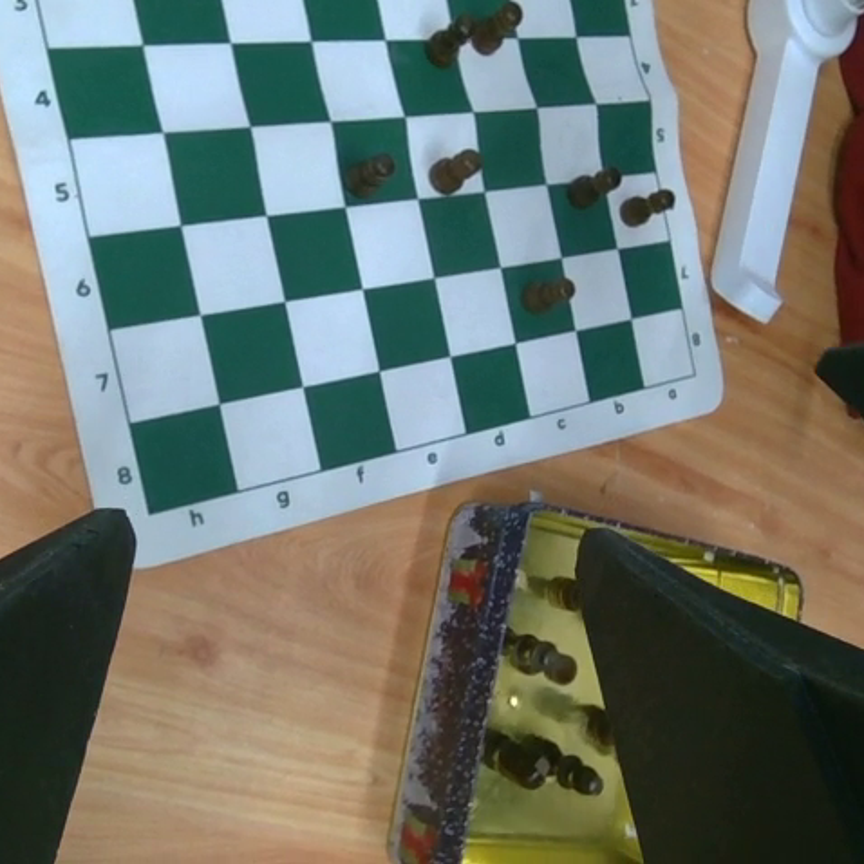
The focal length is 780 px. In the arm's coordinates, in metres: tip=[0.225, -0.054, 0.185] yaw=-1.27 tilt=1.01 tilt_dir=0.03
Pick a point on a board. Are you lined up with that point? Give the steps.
Board: at (315, 369)
Going straight down, the gripper lands at: (180, 519)
Gap right in the picture ≈ 0.055 m
Gap up in the picture ≈ 0.066 m
Picture right, in the arm's axes = (cos(yaw), sin(yaw)) = (cos(-1.27), sin(-1.27)) = (0.296, -0.955)
Picture up, in the arm's axes = (-sin(yaw), cos(yaw)) = (0.955, 0.296)
Move = gap right × picture right + gap up × picture up = 0.055 × (0.296, -0.955) + 0.066 × (0.955, 0.296) = (0.079, -0.033) m
Goal = tip + move = (0.225, -0.054) + (0.079, -0.033) = (0.304, -0.087) m
Distance to move = √(0.079² + (-0.033)²) = 0.086 m
Lined up (within 0.02 m)? 0.086 ≥ 0.02, so no
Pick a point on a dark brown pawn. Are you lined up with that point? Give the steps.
Dark brown pawn: at (460, 167)
Going straight down, the gripper lands at: (180, 519)
Gap right in the picture ≈ 0.111 m
Gap up in the picture ≈ 0.156 m
Picture right, in the arm's axes = (cos(yaw), sin(yaw)) = (cos(-1.27), sin(-1.27)) = (0.296, -0.955)
Picture up, in the arm's axes = (-sin(yaw), cos(yaw)) = (0.955, 0.296)
Move = gap right × picture right + gap up × picture up = 0.111 × (0.296, -0.955) + 0.156 × (0.955, 0.296) = (0.182, -0.060) m
Goal = tip + move = (0.225, -0.054) + (0.182, -0.060) = (0.407, -0.114) m
Distance to move = √(0.182² + (-0.060)²) = 0.192 m
Lined up (within 0.02 m)? 0.192 ≥ 0.02, so no
